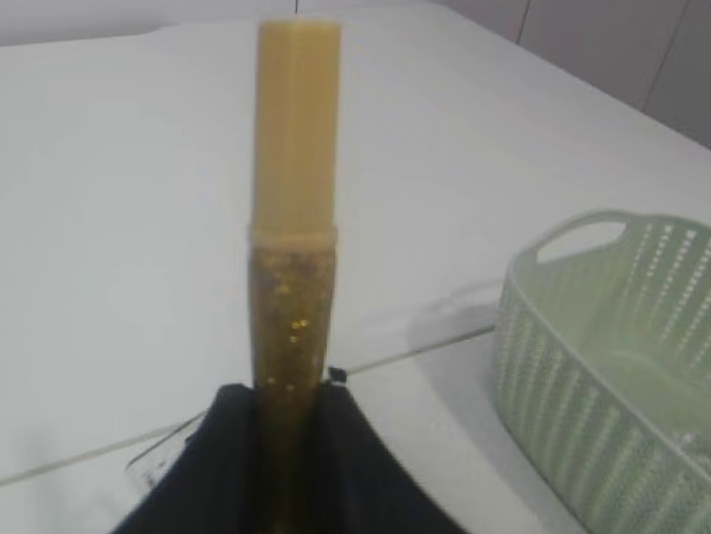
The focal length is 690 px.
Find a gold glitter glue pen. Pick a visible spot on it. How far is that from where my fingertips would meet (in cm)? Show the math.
Where the fingertips would meet: pixel (284, 434), depth ≈ 12.0 cm
Gold glitter glue pen: pixel (293, 231), depth ≈ 9.7 cm
Ahead = object depth - fingertip depth = 9.7 - 12.0 = -2.3 cm
Right of the fingertips ≈ 0.1 cm
Down from the fingertips ≈ -3.5 cm
Total distance = sqrt(ahead^2 + right^2 + down^2) = sqrt((-2.3)^2 + 0.1^2 + (-3.5)^2) = 4.2 cm
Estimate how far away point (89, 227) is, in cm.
51.7
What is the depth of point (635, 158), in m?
0.654
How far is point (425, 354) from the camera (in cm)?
43.3
